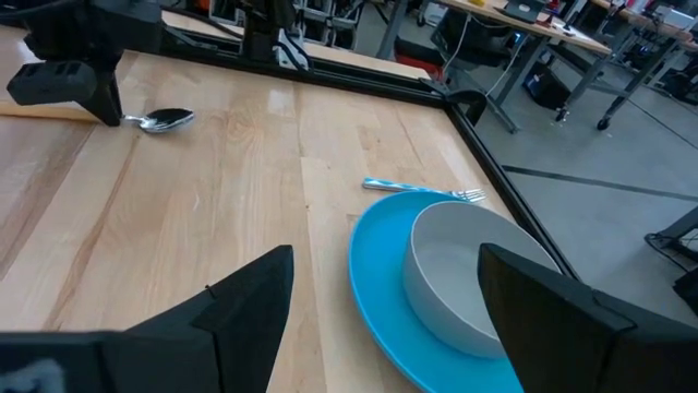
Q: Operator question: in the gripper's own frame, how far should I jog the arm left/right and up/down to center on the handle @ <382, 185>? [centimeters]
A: 3.0 centimeters right, 8.7 centimeters down.
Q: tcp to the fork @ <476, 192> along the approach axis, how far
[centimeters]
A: 38.9 centimeters.
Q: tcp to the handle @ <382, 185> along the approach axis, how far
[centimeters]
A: 33.5 centimeters.
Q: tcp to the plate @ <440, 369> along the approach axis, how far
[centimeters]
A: 12.5 centimeters.
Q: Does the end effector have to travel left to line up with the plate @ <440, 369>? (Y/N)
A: N.
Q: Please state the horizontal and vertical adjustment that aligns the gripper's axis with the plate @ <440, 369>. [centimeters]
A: 6.3 centimeters right, 17.7 centimeters down.
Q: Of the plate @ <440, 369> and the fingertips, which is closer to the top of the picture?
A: The fingertips.
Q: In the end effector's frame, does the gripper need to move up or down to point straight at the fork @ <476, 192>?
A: Down.
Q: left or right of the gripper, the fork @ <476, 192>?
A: Right.
